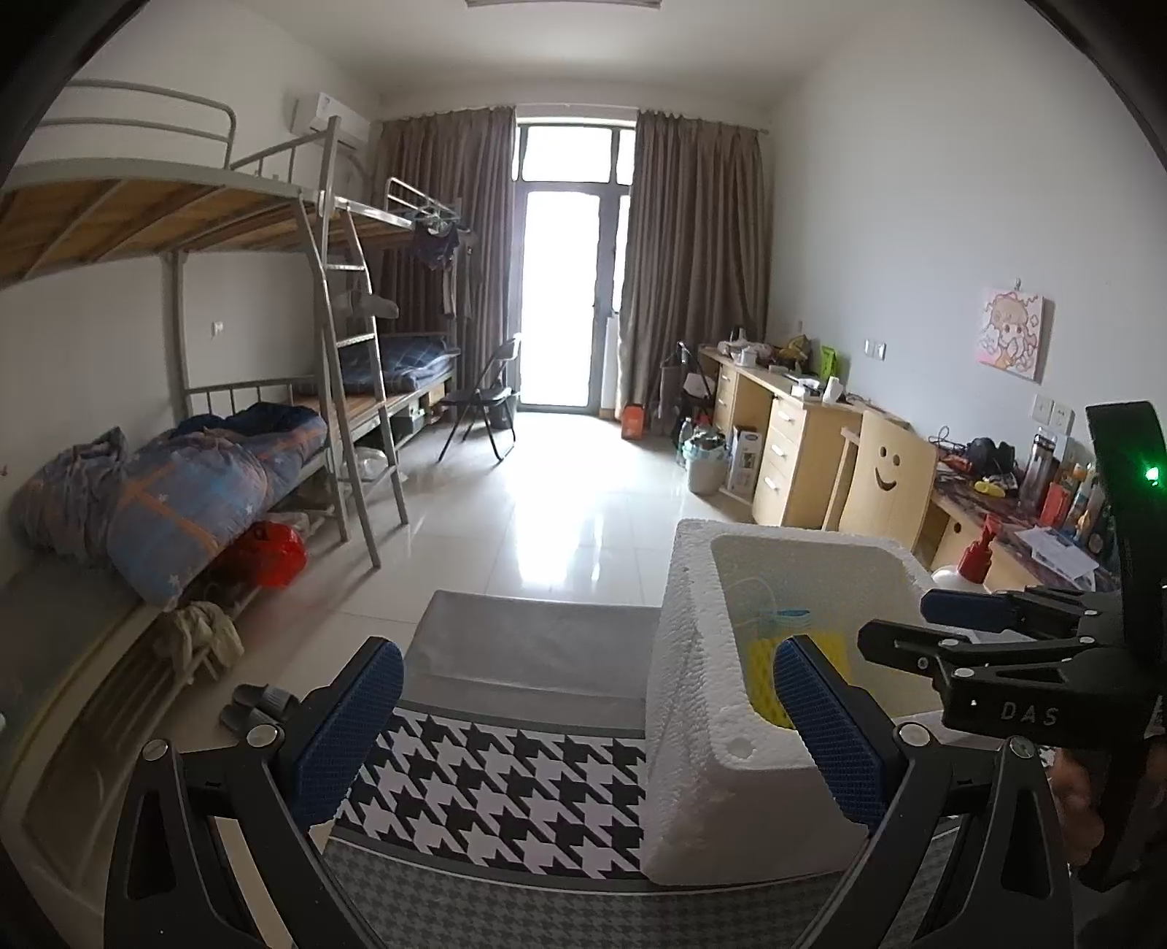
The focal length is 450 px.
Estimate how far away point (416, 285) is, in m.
2.96
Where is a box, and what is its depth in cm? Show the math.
Pixel: (743, 443)
Endpoints: (738, 496), (748, 427)
Size in pixels = √((748 - 738)² + (496 - 427)²) = 70 px
Actual size ≈ 37.5 cm
Distance = focal length × actual size / size in pixels = 450 × 37.5 / 70 = 241.1 cm
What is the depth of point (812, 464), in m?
1.58
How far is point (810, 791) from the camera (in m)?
0.12
